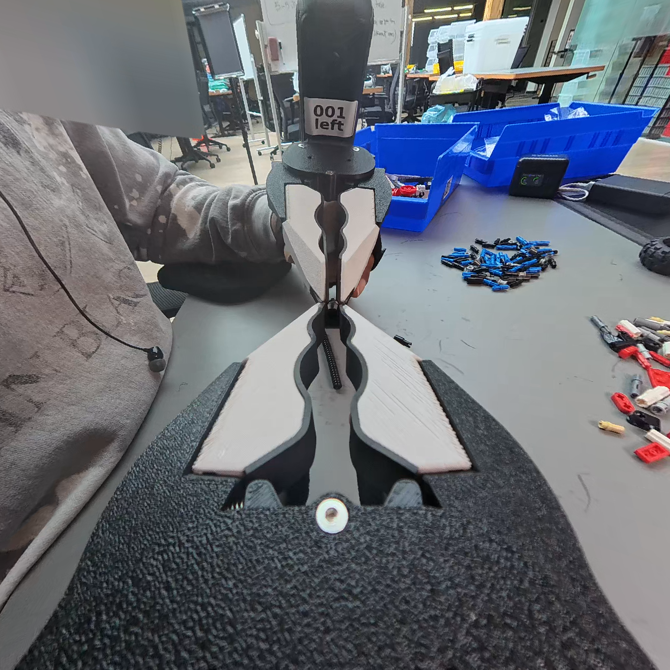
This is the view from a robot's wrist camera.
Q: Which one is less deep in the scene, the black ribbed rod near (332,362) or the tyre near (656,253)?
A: black ribbed rod
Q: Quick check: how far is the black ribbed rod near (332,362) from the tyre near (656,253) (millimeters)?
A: 375
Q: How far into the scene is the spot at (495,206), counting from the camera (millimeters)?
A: 489
